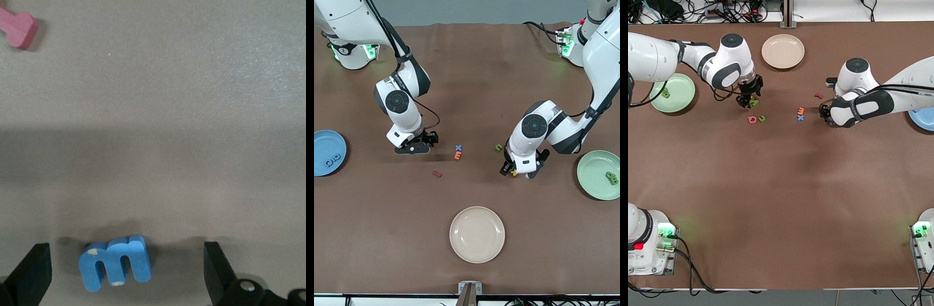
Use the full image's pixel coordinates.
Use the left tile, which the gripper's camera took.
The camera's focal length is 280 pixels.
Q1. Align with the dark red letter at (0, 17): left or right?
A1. Left

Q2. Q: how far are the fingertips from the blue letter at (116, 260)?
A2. 1.7 cm

